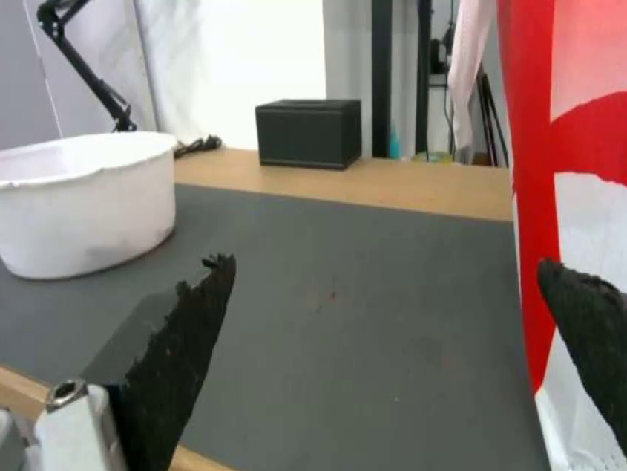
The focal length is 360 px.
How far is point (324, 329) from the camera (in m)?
0.343
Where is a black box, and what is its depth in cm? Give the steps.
Pixel: (316, 134)
Edge pixels: (257, 134), (360, 134)
Size in the image = 360 - 257 = 103 px
Real size ≈ 22.6 cm
Depth = focal length × real size / size in the image = 360 × 22.6 / 103 = 79.0 cm
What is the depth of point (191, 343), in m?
0.098
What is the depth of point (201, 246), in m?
0.490
